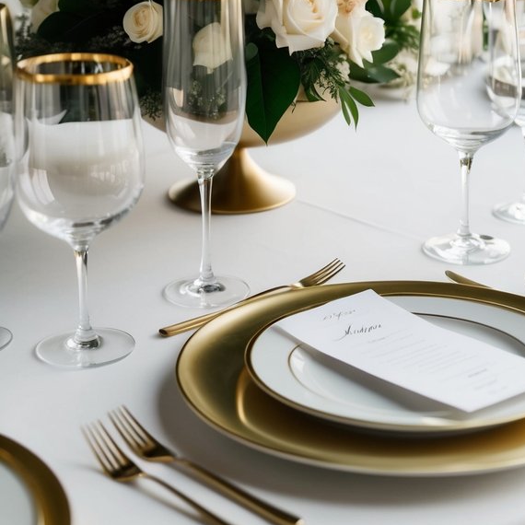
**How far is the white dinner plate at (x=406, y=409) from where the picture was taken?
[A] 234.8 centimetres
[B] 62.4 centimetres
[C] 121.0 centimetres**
C

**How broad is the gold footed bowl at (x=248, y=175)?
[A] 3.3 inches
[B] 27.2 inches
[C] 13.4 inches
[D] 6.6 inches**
D

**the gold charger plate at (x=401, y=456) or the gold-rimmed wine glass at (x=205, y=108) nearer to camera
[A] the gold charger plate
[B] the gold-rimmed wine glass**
A

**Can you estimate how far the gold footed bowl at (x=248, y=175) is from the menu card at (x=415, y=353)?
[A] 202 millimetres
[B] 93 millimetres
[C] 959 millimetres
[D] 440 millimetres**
D

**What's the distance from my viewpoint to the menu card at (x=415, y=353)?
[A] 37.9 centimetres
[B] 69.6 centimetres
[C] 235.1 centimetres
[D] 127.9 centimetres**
D

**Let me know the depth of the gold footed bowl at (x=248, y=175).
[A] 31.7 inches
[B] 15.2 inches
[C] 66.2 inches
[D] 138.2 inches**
C

